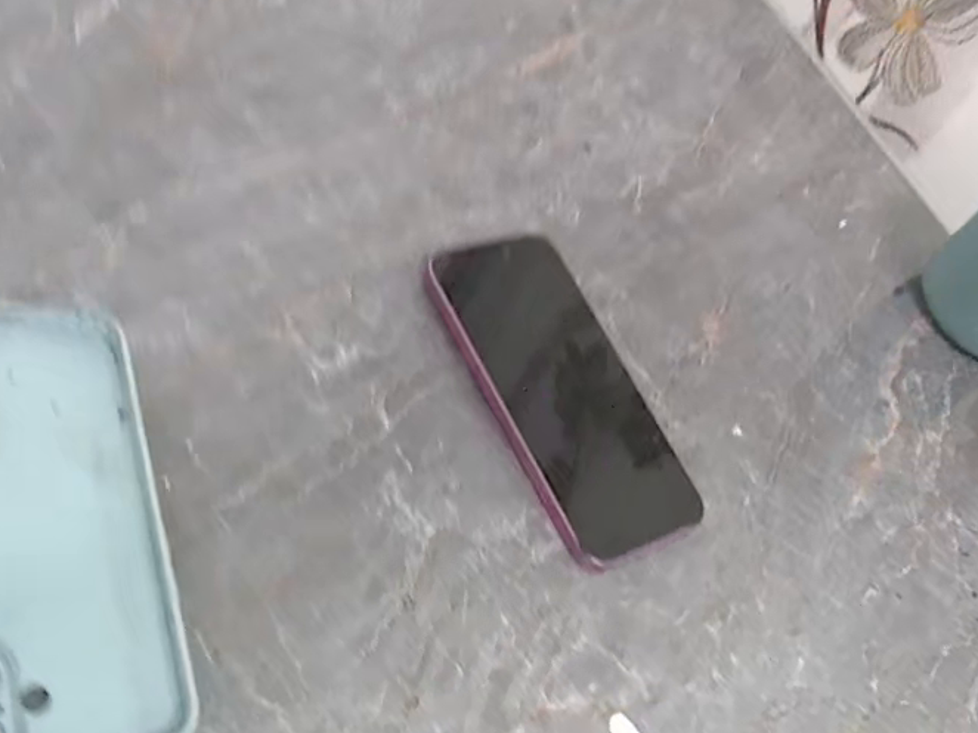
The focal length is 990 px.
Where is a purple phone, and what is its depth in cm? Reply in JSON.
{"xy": [560, 398], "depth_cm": 41.6}
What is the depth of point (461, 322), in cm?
41.3
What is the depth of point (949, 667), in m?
0.444
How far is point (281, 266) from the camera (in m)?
0.398
